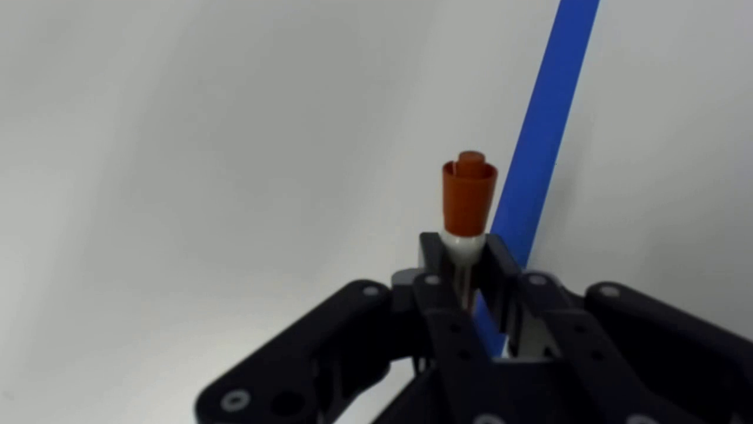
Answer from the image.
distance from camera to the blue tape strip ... 243 mm
